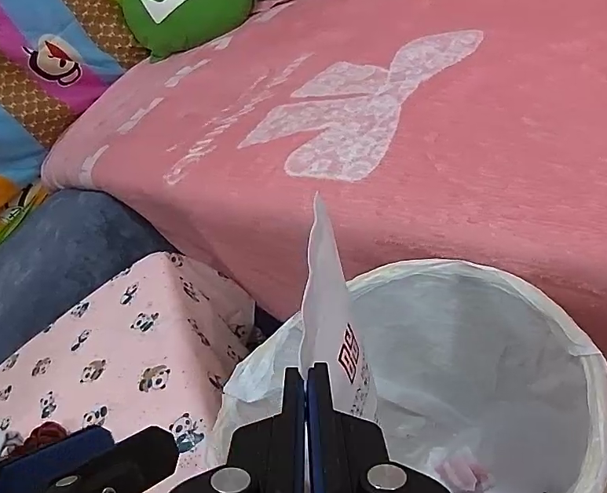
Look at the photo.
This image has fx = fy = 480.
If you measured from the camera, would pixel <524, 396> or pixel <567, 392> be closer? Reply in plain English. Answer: Pixel <567, 392> is closer to the camera.
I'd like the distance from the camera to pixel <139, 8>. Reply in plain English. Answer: It's about 1125 millimeters away.
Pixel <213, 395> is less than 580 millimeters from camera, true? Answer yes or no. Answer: Yes.
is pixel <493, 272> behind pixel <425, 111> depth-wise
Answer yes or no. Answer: No.
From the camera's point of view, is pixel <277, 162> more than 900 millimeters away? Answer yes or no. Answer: No.
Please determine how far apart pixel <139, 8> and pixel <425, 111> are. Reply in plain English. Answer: It comes to 1025 millimeters.
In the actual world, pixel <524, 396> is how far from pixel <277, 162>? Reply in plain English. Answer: ~307 millimeters
